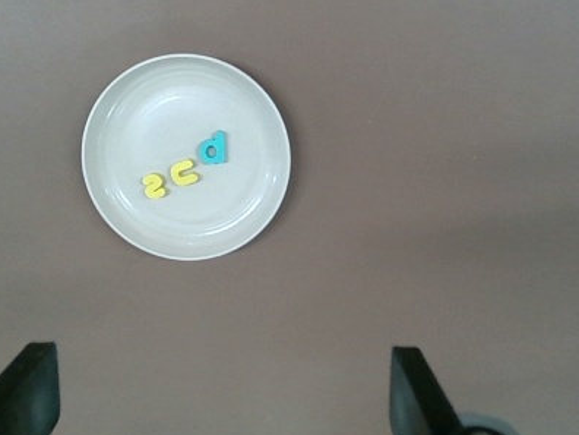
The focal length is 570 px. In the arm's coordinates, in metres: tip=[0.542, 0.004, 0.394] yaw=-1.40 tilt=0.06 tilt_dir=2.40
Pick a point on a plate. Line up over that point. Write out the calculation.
Plate: at (186, 158)
Going straight down, the gripper lands at: (270, 154)
Error right in the image ~ -0.082 m
Error up in the image ~ -0.005 m
Image right, in the arm's axes = (cos(yaw), sin(yaw)) = (cos(-1.40), sin(-1.40)) = (0.170, -0.985)
Image up, in the arm's axes = (-sin(yaw), cos(yaw)) = (0.985, 0.170)
Move = error right * image right + error up * image up = -0.082 * (0.170, -0.985) + (-0.005) * (0.985, 0.170) = (-0.019, 0.080) m
New position = tip + move = (0.542, 0.004) + (-0.019, 0.080) = (0.523, 0.084) m
Length of the move = sqrt((-0.019)**2 + 0.080**2) = 0.082 m
Already lined up (within 0.02 m)? 0.082 >= 0.02, so no
